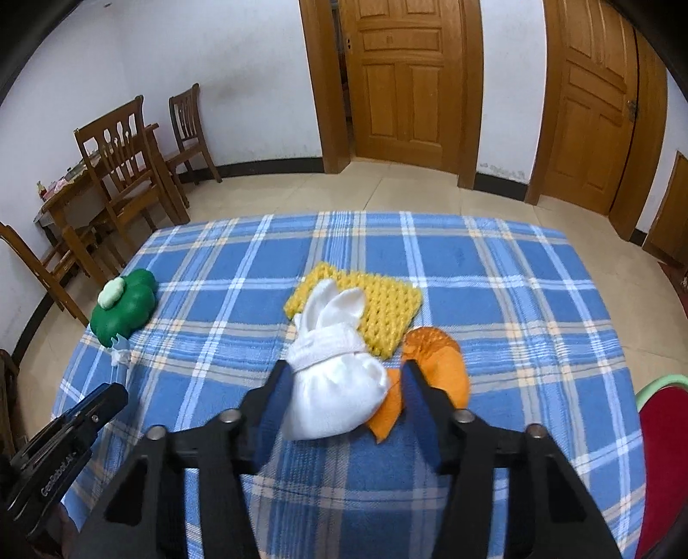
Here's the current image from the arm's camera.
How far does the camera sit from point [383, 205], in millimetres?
Roughly 1329 millimetres.

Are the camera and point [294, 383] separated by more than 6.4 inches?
No.

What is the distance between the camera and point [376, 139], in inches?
That's 64 inches.

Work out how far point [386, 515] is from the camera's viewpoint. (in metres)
Its depth is about 0.10 metres.

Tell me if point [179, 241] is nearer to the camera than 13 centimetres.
No.

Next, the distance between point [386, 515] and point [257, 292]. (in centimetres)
approx 18 centimetres

